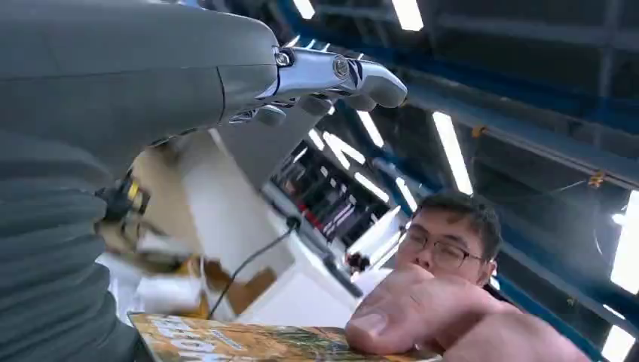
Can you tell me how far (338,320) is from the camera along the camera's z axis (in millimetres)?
493

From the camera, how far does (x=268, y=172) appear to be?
0.527 metres
